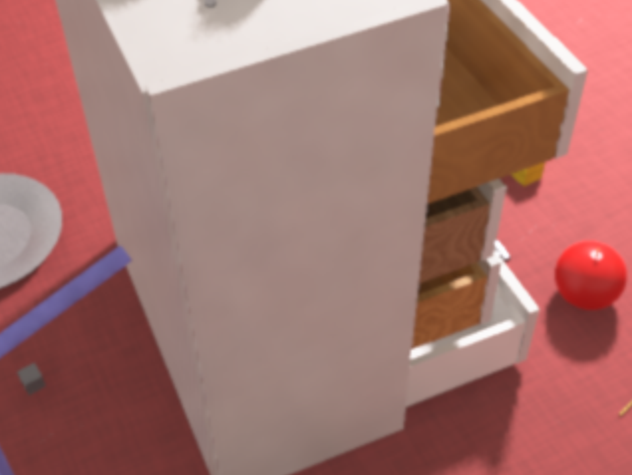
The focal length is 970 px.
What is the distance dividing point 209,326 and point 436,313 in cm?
26.3

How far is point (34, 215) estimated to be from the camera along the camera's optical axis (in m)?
1.25

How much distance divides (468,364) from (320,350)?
0.785 feet

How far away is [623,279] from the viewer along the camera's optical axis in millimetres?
1118

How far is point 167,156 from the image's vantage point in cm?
62.7

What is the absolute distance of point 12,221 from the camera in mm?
1251

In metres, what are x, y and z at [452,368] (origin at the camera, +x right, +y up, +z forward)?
(0.143, -0.138, 1.046)

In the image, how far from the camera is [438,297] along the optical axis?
0.93 meters

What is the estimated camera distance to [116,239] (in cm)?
122.7

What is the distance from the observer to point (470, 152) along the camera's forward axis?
0.79m

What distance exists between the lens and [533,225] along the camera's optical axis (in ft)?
4.08

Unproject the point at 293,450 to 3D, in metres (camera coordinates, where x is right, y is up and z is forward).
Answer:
(-0.024, -0.214, 0.990)

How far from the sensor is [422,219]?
2.620 feet

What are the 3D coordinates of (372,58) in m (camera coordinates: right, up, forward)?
(0.037, 0.119, 0.643)
